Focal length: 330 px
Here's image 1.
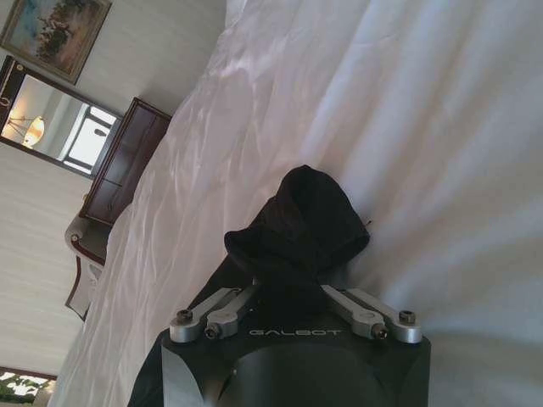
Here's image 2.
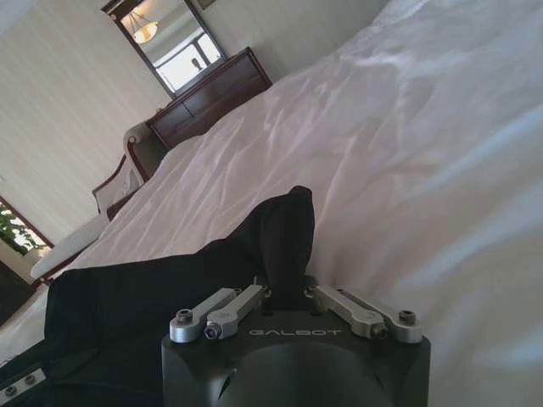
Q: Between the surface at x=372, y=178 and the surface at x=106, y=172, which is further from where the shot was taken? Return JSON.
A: {"result": "surface at x=106, y=172"}
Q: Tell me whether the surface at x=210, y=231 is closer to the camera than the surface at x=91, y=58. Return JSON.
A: {"result": true}
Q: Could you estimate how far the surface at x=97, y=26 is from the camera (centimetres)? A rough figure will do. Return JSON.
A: {"result_cm": 314}
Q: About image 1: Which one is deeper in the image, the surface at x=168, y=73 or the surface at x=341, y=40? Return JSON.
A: {"result": "surface at x=168, y=73"}
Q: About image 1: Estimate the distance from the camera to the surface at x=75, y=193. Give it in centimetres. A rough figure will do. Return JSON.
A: {"result_cm": 331}
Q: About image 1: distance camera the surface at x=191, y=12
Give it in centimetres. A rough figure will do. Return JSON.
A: {"result_cm": 314}
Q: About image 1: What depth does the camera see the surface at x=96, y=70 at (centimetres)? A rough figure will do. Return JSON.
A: {"result_cm": 306}
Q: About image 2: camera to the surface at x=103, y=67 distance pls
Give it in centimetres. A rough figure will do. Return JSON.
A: {"result_cm": 328}
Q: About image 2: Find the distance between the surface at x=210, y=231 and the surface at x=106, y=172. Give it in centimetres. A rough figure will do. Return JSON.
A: {"result_cm": 374}
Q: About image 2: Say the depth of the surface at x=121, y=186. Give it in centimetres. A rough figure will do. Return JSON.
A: {"result_cm": 322}
